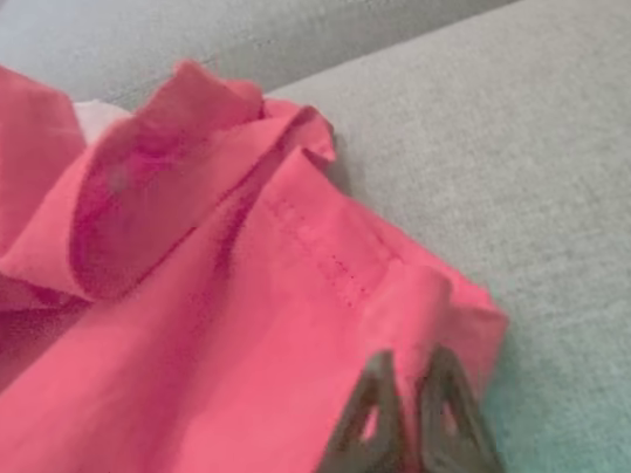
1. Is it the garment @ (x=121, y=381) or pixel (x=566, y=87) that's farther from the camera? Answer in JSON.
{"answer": "pixel (x=566, y=87)"}
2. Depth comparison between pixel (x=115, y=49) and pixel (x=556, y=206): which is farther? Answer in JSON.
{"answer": "pixel (x=115, y=49)"}
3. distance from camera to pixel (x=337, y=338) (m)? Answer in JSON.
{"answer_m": 0.127}
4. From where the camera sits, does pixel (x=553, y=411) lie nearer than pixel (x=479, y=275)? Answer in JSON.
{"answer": true}
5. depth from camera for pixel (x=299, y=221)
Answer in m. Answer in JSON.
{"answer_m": 0.154}
